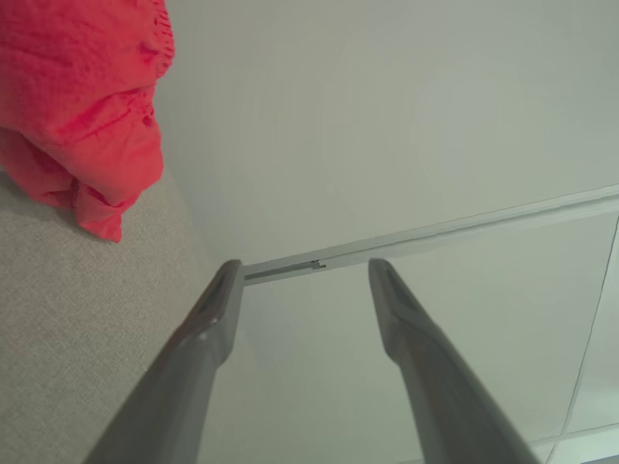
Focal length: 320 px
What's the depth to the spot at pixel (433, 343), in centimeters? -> 7.2 centimeters.
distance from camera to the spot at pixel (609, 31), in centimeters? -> 58.5 centimeters.
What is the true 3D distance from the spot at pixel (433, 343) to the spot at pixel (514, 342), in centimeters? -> 113.5 centimeters.
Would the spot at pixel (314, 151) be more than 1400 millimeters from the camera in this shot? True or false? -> False.
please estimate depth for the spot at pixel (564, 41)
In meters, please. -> 0.592 meters.
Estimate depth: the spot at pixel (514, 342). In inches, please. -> 38.0 inches.
